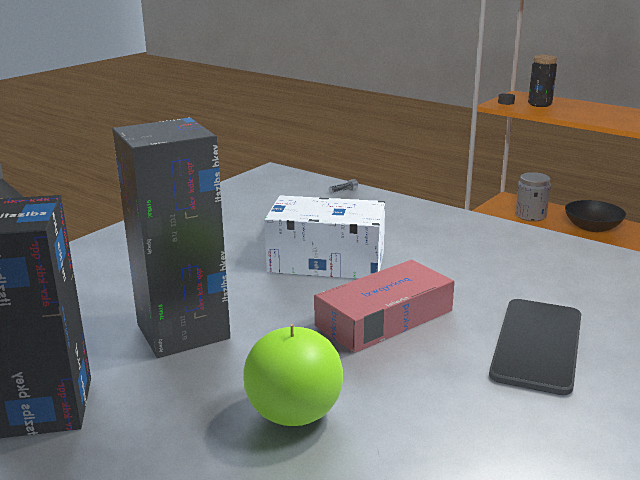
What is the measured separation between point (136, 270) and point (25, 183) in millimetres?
2842

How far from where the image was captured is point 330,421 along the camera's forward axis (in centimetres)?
59.6

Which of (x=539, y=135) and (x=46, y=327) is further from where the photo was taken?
(x=539, y=135)

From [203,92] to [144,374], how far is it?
4373mm

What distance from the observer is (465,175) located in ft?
10.88

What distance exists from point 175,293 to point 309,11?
455.6 centimetres

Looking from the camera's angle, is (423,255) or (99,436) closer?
(99,436)

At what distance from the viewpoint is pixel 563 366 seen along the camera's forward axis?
65.0cm

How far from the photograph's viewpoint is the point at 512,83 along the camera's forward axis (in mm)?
2085

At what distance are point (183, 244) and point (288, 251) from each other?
0.634 ft

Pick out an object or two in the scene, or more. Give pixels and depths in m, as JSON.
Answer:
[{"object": "phone", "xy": [537, 347], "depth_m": 0.678}]

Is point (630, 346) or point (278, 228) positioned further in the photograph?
point (278, 228)

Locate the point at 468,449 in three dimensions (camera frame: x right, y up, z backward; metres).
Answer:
(0.114, -0.161, -0.564)

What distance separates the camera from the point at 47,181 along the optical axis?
10.799 feet

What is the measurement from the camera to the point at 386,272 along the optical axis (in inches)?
29.85

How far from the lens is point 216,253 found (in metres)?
0.67

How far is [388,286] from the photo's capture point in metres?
0.73

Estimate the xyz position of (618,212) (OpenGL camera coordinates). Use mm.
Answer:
(802, 74, -1972)
